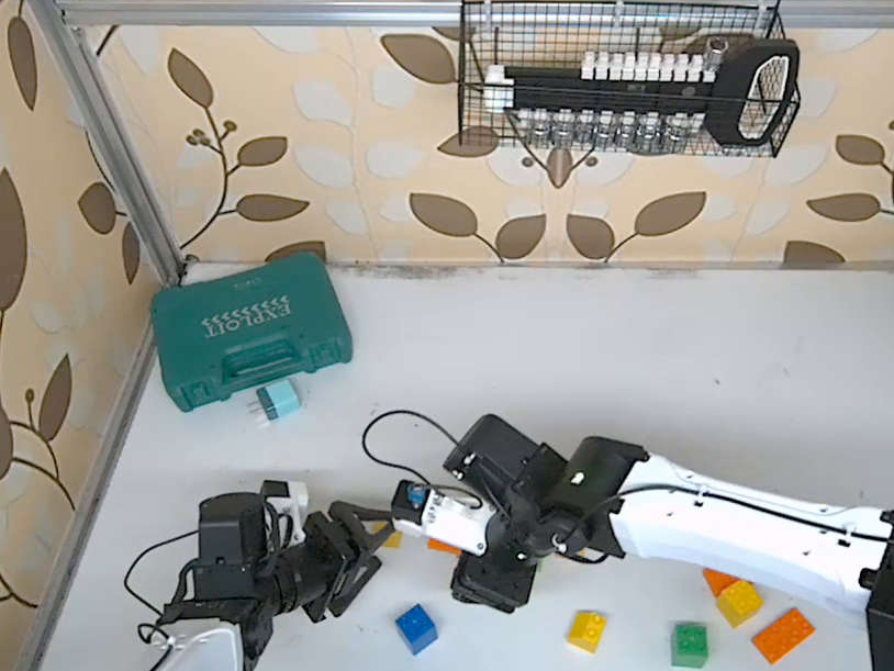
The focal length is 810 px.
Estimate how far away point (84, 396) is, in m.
1.023
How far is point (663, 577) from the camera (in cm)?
91.4
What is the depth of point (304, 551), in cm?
78.7
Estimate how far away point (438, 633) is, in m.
0.873
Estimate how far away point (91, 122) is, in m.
1.033
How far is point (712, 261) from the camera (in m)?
1.250
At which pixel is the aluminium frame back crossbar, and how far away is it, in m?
(427, 10), 0.919 m
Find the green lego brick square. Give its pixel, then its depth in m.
(690, 644), 0.839 m
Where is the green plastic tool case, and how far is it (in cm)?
(220, 338), 108.5 cm
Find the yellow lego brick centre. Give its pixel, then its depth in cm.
(585, 630), 85.9 cm
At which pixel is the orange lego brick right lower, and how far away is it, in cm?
(789, 632), 87.3 cm
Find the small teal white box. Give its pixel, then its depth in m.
(279, 401), 1.050 m
